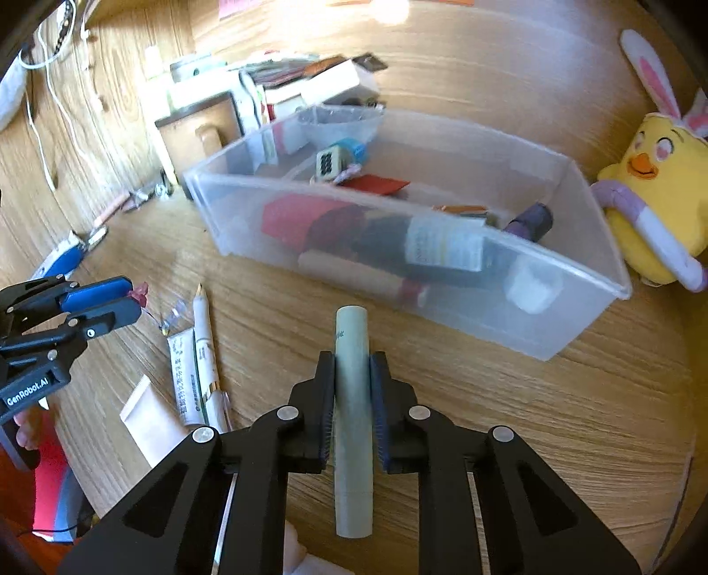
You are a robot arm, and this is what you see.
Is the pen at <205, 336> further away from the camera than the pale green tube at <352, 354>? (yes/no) yes
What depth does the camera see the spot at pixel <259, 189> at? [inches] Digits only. 5.1
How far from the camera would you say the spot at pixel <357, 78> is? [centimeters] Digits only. 22.5
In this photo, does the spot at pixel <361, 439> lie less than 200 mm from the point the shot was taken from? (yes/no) yes
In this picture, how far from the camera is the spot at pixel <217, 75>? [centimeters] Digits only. 20.3
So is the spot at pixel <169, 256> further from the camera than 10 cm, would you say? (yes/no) yes
